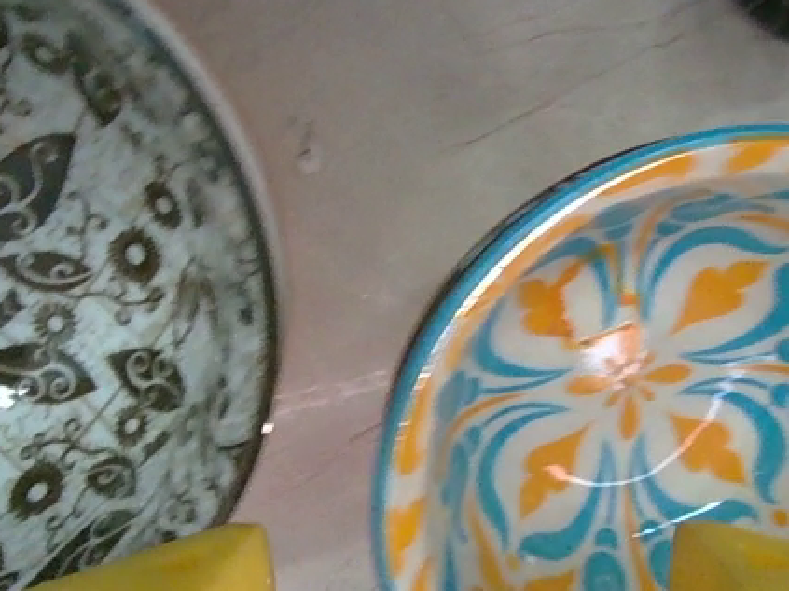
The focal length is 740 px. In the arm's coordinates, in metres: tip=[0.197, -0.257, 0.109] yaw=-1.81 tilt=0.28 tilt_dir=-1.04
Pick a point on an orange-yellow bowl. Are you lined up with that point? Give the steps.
Orange-yellow bowl: at (700, 414)
Going straight down, the gripper lands at: (437, 461)
Error right in the picture ~ 0.069 m
Error up in the picture ~ -0.016 m (measured in the arm's xy plane; from this camera angle, the point appears above the landing spot)
Picture right, in the arm's axes = (cos(yaw), sin(yaw)) = (cos(-1.81), sin(-1.81)) = (-0.237, -0.972)
Picture up, in the arm's axes = (-sin(yaw), cos(yaw)) = (0.972, -0.237)
Move = error right * picture right + error up * picture up = 0.069 * (-0.237, -0.972) + (-0.016) * (0.972, -0.237) = (-0.032, -0.063) m
Target = tip + move = (0.197, -0.257) + (-0.032, -0.063) = (0.165, -0.320) m
Distance to move = sqrt((-0.032)**2 + (-0.063)**2) = 0.071 m
Lined up (within 0.02 m)? 0.071 >= 0.02, so no
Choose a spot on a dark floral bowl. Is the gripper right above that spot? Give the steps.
Dark floral bowl: at (30, 263)
Going straight down, the gripper lands at: (437, 461)
Error right in the picture ~ -0.070 m
Error up in the picture ~ 0.027 m
Picture right, in the arm's axes = (cos(yaw), sin(yaw)) = (cos(-1.81), sin(-1.81)) = (-0.237, -0.972)
Picture up, in the arm's axes = (-sin(yaw), cos(yaw)) = (0.972, -0.237)
Move = error right * picture right + error up * picture up = -0.070 * (-0.237, -0.972) + 0.027 * (0.972, -0.237) = (0.043, 0.062) m
Target = tip + move = (0.197, -0.257) + (0.043, 0.062) = (0.240, -0.195) m
Distance to move = sqrt(0.043**2 + 0.062**2) = 0.075 m
Lined up (within 0.02 m)? 0.075 >= 0.02, so no
